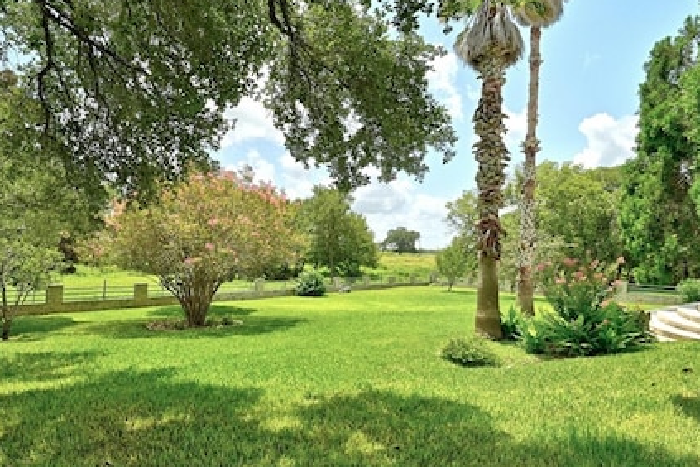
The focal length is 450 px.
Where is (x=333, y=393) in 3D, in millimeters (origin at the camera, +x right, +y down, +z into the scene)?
(-247, 2211, 6046)

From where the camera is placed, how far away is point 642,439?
4.50 metres

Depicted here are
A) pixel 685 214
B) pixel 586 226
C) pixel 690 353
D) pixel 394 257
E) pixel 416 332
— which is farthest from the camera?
pixel 394 257

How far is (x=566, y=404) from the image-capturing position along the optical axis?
5647 mm

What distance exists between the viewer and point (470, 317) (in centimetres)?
1746

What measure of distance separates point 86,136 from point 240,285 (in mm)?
26104

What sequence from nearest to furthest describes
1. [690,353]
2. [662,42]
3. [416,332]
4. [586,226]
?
[690,353] → [416,332] → [662,42] → [586,226]

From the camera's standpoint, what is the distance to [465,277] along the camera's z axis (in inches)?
1611

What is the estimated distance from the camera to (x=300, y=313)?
18.9 m

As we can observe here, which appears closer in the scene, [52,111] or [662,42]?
[52,111]

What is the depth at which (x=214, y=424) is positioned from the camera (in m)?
4.65

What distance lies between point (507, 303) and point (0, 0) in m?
24.5

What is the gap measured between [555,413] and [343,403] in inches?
97.4

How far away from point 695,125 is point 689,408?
6689 mm

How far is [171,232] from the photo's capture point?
13118 mm

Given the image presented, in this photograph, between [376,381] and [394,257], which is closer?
[376,381]

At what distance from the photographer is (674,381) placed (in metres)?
6.63

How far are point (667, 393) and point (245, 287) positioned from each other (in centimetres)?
2741

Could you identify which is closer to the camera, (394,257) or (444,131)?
(444,131)

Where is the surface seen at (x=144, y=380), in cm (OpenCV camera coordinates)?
(-324, 231, 665)

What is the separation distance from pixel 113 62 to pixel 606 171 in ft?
149

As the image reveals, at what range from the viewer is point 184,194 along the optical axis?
13662 mm

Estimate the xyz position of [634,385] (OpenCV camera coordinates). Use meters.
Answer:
(3.96, 2.14, 6.53)
